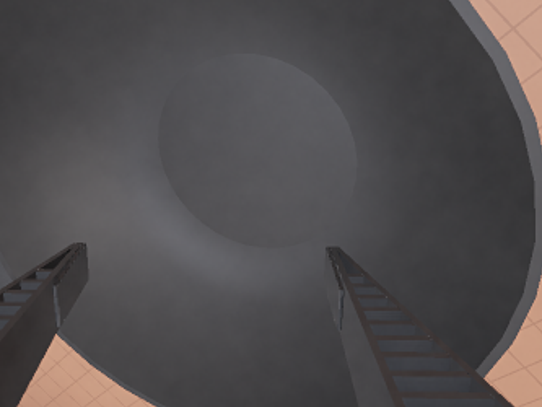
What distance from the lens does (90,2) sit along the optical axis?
0.166m

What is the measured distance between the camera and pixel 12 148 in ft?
0.628

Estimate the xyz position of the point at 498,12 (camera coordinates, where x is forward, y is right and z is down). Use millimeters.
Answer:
(155, 67, -56)

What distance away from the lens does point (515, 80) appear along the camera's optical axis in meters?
0.117

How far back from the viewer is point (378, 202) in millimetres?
190

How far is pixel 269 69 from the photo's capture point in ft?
0.592

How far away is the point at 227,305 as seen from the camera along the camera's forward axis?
22.3 cm

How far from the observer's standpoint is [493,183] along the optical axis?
14.5 centimetres

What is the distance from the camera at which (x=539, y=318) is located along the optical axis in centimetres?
19.8

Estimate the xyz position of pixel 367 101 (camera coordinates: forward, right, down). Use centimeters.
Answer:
(17.4, 3.1, -3.3)
